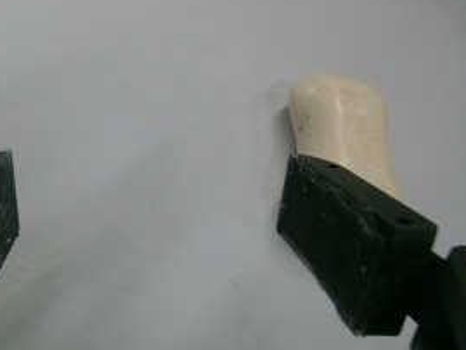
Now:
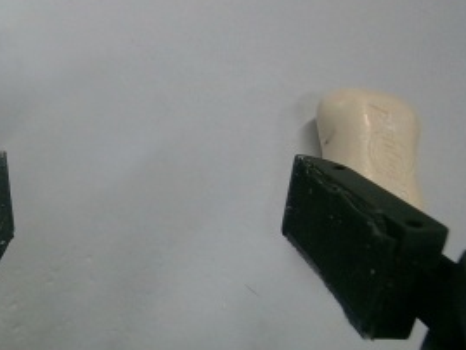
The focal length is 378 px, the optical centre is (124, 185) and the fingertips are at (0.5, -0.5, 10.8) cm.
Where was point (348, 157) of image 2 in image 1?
[323, 142]
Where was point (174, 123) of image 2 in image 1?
[146, 113]
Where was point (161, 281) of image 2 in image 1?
[139, 277]
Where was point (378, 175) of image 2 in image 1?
[354, 159]
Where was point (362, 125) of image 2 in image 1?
[335, 110]
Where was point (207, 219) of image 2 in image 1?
[184, 210]
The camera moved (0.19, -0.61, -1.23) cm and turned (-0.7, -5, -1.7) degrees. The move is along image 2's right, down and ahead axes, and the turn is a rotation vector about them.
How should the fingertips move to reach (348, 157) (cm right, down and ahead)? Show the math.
Match in image 1: (323, 142)
Lens distortion: small
Without the rotation = (323, 142) rotated by (0.7, 5, 1.7) degrees = (369, 142)
Shift in x = 369 − 348 = 21 px
Pixels from centre = 369 − 124 = 245 px
Depth = (focal length × move right − pixels from centre × move ahead) ÷ shift = (378 × 0.19 − 245 × (-1.23)) ÷ 21 = (71.82 − (-301.35)) ÷ 21 = 373.17 ÷ 21 = 17.8 cm
Right of the camera = (x − centre x) × depth ÷ focal length = (348 − 124) × 17.8 ÷ 378 = 10.5 cm
Down from the camera = (y − centre y) × depth ÷ focal length = (157 − 185) × 17.8 ÷ 378 = -1.3 cm
Offset = (right, down, depth) − fingertips = (10.5, -1.3, 17.8) − (0.5, -0.5, 10.8) = (10.0, -0.8, 7.0) cm
Between the fingers? no
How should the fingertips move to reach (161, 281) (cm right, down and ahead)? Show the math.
Match in image 1: (139, 277)
Lens distortion: small
Without the rotation = (139, 277) rotated by (0.7, 5, 1.7) degrees = (169, 274)
Shift in x = 169 − 161 = 8 px, too small to triangulate
Estimated depth ≈ 16.8 cm
Right of the camera = (x − centre x) × depth ÷ focal length = (161 − 124) × 16.8 ÷ 378 = 1.6 cm
Down from the camera = (y − centre y) × depth ÷ focal length = (281 − 185) × 16.8 ÷ 378 = 4.3 cm
Offset = (right, down, depth) − fingertips = (1.6, 4.3, 16.8) − (0.5, -0.5, 10.8) = (1.1, 4.8, 6.0) cm
Between the fingers? no
